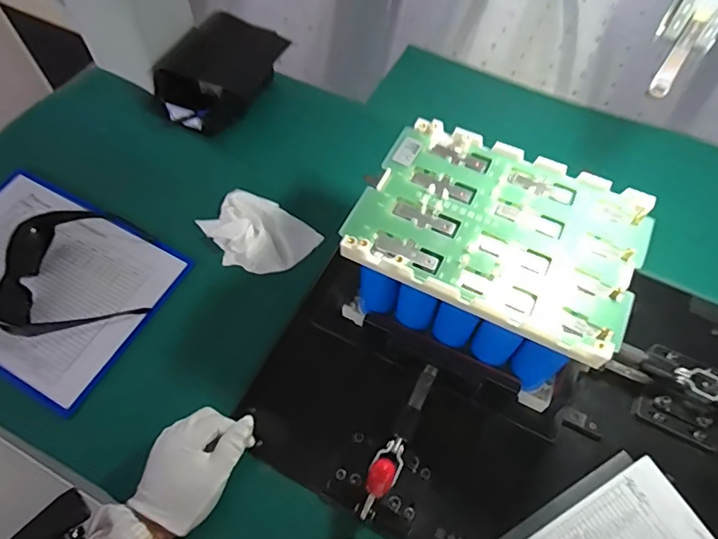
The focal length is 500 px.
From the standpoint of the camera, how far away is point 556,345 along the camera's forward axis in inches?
16.14

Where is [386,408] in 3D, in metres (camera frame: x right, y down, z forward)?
(0.028, 0.143, 0.517)

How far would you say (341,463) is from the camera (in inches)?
19.89

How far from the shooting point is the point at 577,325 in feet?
1.377

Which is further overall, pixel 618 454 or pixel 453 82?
pixel 453 82

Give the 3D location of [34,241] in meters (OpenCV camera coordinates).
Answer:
(-0.386, -0.033, 0.589)

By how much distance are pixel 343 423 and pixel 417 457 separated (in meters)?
0.082

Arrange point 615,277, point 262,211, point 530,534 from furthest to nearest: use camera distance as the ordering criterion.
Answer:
1. point 262,211
2. point 530,534
3. point 615,277

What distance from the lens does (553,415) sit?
0.513 meters

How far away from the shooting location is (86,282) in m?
0.619

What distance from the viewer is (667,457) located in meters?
0.514

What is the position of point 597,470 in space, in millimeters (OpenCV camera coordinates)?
(238, 200, 508)

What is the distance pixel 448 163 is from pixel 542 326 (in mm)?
185

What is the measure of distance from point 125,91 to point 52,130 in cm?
11.8

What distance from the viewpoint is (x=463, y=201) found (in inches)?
18.75

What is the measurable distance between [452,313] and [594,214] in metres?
0.159

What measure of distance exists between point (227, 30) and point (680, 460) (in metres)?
0.754

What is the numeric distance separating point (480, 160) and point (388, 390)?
252 mm

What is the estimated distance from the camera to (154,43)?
28.11 inches

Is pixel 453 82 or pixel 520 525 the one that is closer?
pixel 520 525

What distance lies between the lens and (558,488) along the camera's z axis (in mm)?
500

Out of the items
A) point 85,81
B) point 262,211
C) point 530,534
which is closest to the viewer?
point 530,534
